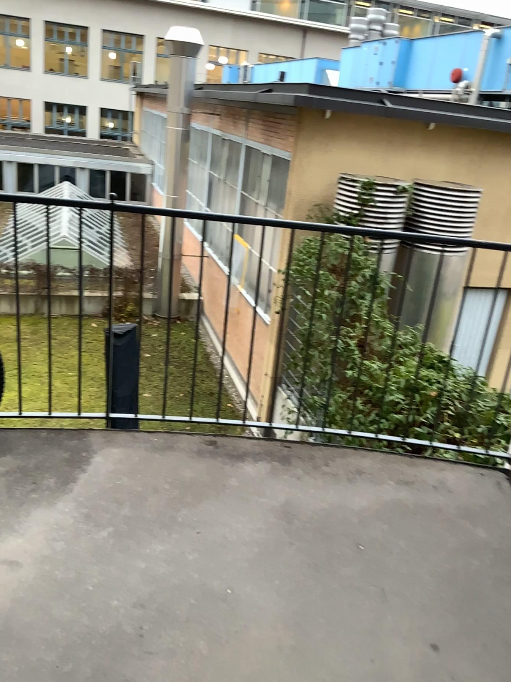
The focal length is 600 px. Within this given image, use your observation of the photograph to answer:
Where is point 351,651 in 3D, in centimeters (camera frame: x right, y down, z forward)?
(28, 90, 178)

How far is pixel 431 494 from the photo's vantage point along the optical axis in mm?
2549

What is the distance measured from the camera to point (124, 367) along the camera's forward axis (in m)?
2.72

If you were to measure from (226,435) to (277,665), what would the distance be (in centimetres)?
123

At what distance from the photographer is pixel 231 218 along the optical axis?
8.44ft

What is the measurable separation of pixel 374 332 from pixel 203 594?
4.47ft

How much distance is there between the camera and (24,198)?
249 cm

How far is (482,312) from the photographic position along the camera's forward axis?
2.65 meters

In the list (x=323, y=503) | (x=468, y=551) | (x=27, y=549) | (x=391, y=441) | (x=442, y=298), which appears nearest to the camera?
(x=27, y=549)

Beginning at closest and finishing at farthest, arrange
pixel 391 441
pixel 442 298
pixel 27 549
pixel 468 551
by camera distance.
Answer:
1. pixel 27 549
2. pixel 468 551
3. pixel 442 298
4. pixel 391 441

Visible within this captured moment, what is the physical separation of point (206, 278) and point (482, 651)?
1715 mm

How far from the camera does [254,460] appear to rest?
2.67 meters

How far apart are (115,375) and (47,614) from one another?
1.14 metres

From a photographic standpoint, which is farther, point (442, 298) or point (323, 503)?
point (442, 298)

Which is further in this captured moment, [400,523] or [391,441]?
[391,441]

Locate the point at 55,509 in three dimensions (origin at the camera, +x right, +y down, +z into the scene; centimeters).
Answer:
(-72, 61, 220)

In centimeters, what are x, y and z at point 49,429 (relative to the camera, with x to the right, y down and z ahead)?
(-91, 39, 270)

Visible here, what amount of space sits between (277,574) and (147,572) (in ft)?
1.41

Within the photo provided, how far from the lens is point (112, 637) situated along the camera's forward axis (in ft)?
5.67

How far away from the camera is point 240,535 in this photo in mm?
2197

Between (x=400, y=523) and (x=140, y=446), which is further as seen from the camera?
(x=140, y=446)

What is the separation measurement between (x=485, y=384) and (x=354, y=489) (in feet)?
2.61

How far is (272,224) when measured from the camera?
2.51m
